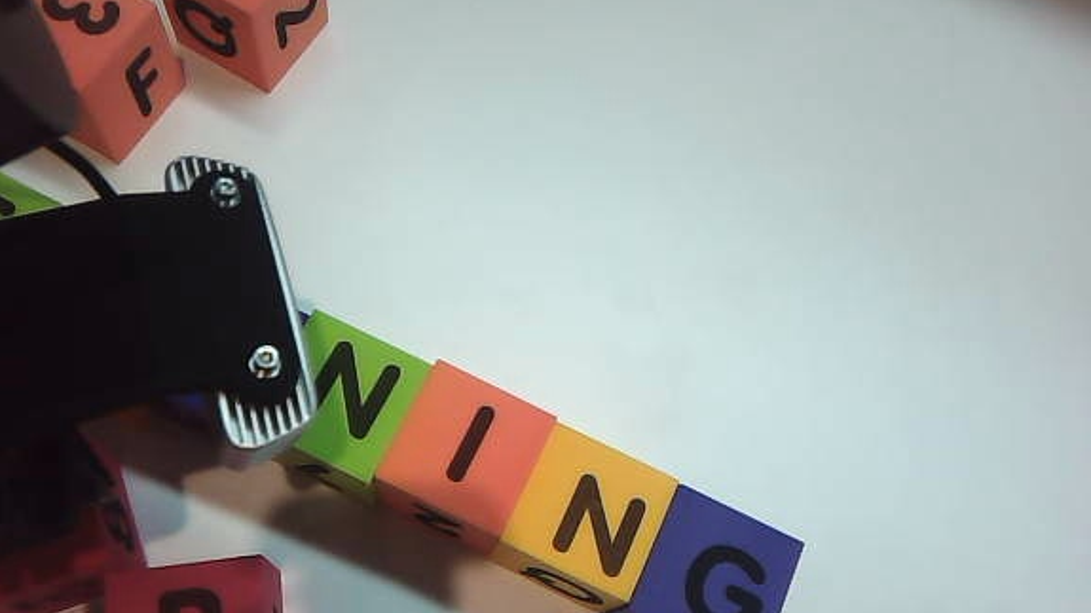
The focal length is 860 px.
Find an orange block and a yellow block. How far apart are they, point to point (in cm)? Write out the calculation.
Orange block: at (456, 469), depth ~ 30.7 cm
Yellow block: at (591, 509), depth ~ 30.8 cm
Difference in the image plane ~ 5.0 cm
Depth difference = 30.8 - 30.7 = 0.1 cm
Total distance = sqrt(difference in the image plane**2 + depth difference**2) = sqrt(5.0**2 + 0.1**2) = 5.0 cm
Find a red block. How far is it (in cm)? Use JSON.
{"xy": [253, 25], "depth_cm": 35.4}
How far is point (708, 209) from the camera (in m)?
0.404
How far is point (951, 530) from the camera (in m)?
0.374
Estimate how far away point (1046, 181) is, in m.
0.429
